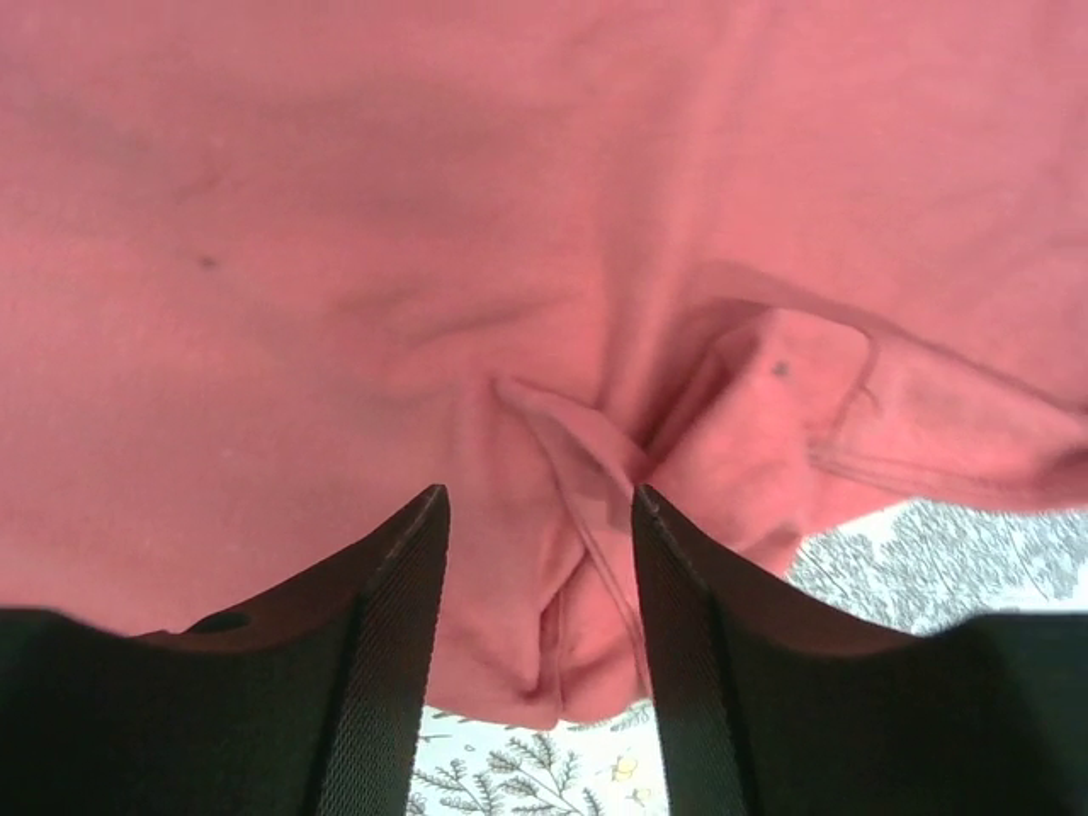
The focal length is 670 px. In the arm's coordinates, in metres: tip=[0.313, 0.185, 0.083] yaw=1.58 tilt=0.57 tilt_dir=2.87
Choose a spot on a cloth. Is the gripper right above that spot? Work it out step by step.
Cloth: pixel (745, 255)
Where the gripper would land: (504, 407)
Gap right in the picture ≈ 0.077 m
Gap up in the picture ≈ 0.046 m
Picture right, in the arm's axes = (cos(yaw), sin(yaw)) = (cos(1.58), sin(1.58)) = (-0.009, 1.000)
Picture up, in the arm's axes = (-sin(yaw), cos(yaw)) = (-1.000, -0.009)
Move = gap right · picture right + gap up · picture up = 0.077 · (-0.009, 1.000) + 0.046 · (-1.000, -0.009) = (-0.047, 0.077) m
Goal = tip + move = (0.313, 0.185) + (-0.047, 0.077) = (0.266, 0.262) m
Length of the move = √((-0.047)² + 0.077²) = 0.090 m
Lined up (within 0.02 m)? 0.090 ≥ 0.02, so no
